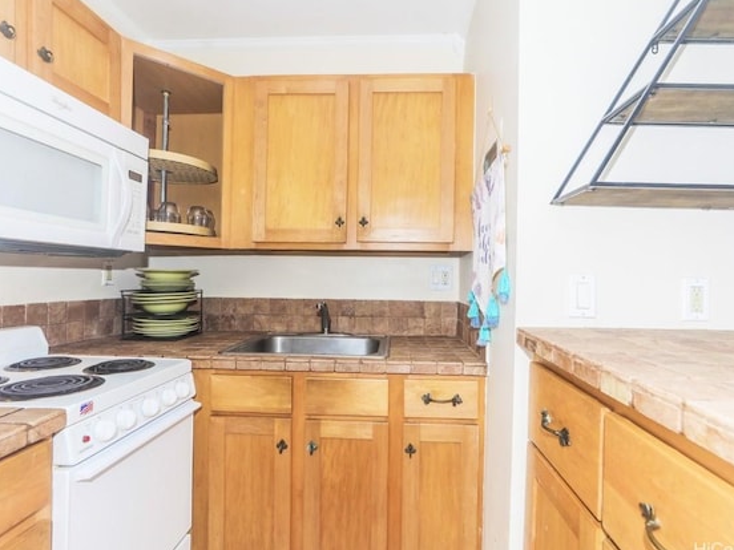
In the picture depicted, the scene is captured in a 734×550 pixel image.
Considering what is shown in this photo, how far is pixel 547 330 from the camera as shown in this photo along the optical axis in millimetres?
979

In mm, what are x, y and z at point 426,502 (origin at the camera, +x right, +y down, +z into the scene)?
(224, 855, 1395)

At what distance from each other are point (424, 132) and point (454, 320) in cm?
96

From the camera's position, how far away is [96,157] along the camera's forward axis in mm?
1230

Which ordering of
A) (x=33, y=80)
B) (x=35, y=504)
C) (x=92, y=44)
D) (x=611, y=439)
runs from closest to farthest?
(x=611, y=439)
(x=35, y=504)
(x=33, y=80)
(x=92, y=44)

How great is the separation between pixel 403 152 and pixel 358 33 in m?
0.79

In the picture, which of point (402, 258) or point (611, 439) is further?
point (402, 258)

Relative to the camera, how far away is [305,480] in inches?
55.7

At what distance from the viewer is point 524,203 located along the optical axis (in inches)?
40.2

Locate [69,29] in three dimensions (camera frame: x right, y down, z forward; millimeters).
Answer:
(-1017, -842, 1304)

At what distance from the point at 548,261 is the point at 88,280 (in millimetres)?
1918

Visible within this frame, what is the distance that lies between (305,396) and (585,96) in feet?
4.38

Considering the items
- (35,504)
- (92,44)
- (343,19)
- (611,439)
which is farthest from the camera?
(343,19)

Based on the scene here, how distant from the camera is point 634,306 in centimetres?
99

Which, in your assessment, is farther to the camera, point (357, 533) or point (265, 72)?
point (265, 72)

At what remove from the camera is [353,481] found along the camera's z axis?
1.41 metres

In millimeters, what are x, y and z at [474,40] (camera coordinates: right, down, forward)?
(494, -1078, 1690)

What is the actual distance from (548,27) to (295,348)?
1693 millimetres

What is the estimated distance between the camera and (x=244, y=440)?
144 cm

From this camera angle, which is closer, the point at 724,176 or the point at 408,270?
the point at 724,176

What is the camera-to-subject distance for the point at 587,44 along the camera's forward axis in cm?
100

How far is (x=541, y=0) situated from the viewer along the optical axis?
999 millimetres

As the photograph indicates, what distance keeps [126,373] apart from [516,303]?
1.22 metres
